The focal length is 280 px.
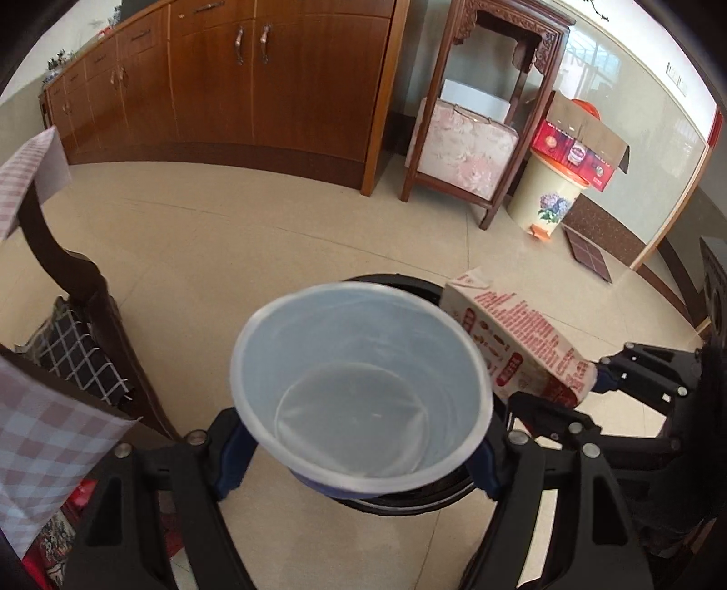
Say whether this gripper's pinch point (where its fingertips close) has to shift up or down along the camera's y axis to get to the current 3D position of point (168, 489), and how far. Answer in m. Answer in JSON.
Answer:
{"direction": "down", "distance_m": 0.021}

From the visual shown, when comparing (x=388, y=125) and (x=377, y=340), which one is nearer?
(x=377, y=340)

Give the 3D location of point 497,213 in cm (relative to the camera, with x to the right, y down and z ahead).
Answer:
(53.1, -35.6, 89.7)

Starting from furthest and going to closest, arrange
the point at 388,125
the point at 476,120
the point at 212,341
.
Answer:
the point at 388,125, the point at 476,120, the point at 212,341

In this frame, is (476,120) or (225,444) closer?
(225,444)

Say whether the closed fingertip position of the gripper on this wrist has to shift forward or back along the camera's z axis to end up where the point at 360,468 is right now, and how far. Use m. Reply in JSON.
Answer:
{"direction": "back", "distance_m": 0.032}

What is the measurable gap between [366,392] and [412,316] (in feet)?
0.130

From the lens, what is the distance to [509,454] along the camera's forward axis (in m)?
0.067

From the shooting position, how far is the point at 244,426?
0.084 metres

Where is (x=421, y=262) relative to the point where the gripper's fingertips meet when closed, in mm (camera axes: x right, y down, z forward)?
(165, -152, 546)

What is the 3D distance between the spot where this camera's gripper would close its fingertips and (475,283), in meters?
0.092

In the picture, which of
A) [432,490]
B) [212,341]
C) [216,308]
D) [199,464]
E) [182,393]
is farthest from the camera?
[216,308]

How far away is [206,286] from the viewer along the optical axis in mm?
552

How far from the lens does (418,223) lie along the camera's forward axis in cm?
76.8

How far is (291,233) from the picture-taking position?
0.677 meters

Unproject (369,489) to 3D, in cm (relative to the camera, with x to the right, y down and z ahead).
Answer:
(0.3, 4.3, 5.6)

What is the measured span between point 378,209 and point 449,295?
68.4 cm

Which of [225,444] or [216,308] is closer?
[225,444]

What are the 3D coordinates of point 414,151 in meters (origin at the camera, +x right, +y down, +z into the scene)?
(0.166, -0.448, 0.686)

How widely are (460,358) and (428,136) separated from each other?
0.785 metres

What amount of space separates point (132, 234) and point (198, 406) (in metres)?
0.601

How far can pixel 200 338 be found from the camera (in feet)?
1.583

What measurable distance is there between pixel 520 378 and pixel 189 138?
3.894ft

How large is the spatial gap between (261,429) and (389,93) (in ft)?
2.489

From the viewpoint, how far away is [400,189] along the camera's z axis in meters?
0.871

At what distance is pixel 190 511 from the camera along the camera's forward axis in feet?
0.144

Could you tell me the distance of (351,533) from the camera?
328 mm
